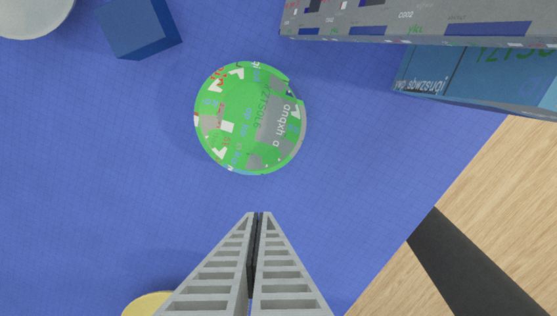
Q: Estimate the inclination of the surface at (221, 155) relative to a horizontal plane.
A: 51°.
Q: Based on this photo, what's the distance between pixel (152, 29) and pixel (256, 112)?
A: 10.4 cm.
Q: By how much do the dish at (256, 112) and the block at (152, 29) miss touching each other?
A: 4.1 cm.
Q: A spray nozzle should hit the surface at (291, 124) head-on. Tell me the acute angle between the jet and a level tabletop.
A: 41°.
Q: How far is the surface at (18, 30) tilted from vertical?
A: 37°.
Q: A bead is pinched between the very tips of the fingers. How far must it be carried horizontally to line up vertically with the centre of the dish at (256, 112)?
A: 4.0 cm.
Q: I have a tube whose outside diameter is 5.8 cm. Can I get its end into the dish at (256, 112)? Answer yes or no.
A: Yes.
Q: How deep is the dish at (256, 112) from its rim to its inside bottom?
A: 1.5 cm.
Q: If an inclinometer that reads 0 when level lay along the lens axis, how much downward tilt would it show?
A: 71°.
